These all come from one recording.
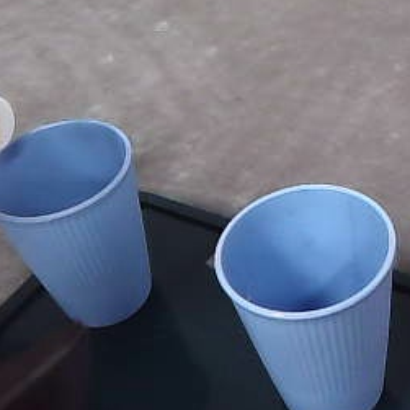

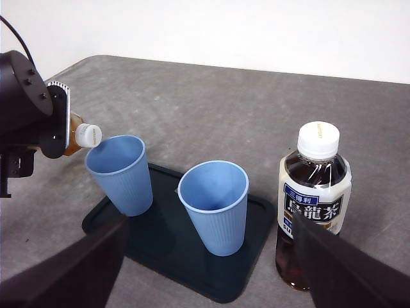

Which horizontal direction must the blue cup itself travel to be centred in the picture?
right

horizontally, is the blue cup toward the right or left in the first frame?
left

